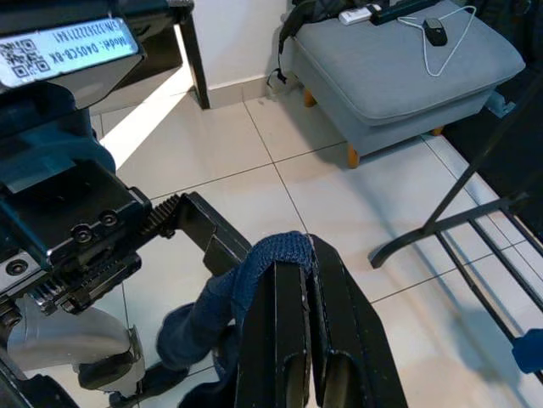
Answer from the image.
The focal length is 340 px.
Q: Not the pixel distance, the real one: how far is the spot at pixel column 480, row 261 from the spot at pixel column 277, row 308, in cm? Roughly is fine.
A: 108 centimeters.
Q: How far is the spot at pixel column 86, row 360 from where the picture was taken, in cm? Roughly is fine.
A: 48 centimeters.
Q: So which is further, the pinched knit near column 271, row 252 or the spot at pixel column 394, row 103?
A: The spot at pixel column 394, row 103.
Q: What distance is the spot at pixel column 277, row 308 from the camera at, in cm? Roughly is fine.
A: 7 centimeters.
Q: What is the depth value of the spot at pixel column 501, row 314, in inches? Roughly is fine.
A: 35 inches.
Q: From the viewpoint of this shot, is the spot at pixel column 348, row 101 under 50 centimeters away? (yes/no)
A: No.
